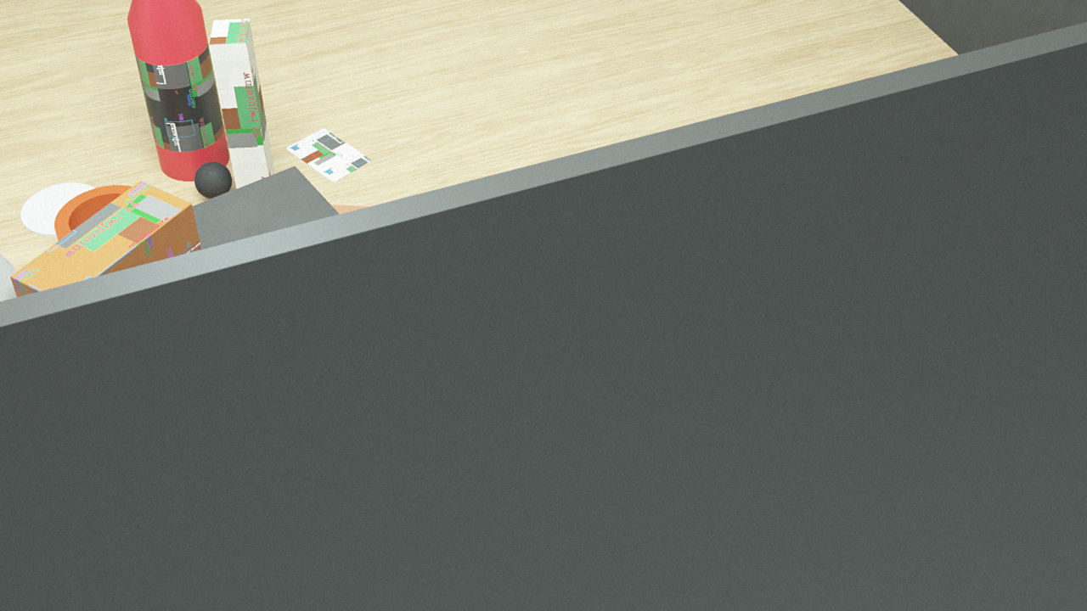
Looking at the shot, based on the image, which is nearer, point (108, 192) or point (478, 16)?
point (108, 192)

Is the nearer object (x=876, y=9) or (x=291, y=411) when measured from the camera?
(x=291, y=411)

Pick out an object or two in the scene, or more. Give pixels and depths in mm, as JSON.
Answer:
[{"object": "card", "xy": [329, 154], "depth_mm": 1705}, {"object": "box", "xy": [241, 100], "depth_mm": 1559}]

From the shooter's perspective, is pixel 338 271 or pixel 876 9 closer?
pixel 338 271

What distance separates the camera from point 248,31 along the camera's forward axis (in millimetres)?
1533

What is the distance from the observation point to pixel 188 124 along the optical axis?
1.62 meters

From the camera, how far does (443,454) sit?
99.4 cm

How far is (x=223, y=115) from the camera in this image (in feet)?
5.15

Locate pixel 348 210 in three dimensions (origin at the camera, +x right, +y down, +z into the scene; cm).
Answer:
(-20.4, -10.0, 160.8)

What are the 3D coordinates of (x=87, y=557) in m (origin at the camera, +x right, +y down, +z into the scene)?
(-0.275, 0.152, 0.929)

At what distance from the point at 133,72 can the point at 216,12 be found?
15.3 cm

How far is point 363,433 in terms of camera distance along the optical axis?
953 mm

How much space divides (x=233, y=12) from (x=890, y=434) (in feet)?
3.60

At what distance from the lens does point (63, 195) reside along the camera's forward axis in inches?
65.06

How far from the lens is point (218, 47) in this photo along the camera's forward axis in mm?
1515

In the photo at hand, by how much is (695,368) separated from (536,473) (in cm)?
12.9

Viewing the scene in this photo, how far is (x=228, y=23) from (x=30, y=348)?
2.587 feet

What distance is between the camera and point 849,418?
1.14m
